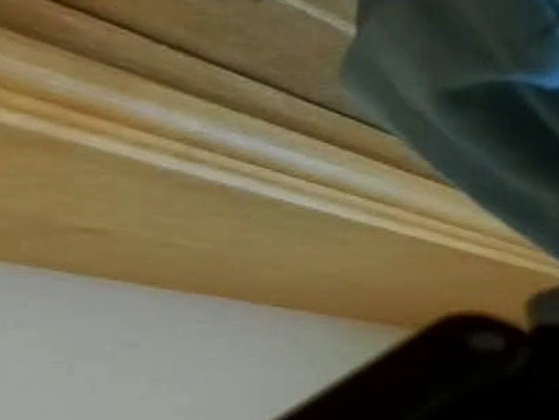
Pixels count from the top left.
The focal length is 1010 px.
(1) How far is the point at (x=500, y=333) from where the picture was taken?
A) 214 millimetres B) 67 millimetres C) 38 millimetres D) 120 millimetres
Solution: D)
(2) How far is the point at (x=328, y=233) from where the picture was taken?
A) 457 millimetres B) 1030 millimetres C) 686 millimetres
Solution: A)
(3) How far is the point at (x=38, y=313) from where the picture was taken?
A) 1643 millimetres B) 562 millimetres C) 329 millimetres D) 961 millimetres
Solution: B)
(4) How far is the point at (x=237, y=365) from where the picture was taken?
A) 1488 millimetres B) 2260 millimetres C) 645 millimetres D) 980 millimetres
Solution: C)
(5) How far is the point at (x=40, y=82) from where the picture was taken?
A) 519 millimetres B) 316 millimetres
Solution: B)
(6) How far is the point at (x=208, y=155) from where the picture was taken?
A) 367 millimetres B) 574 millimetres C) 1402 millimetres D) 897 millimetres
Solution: A)
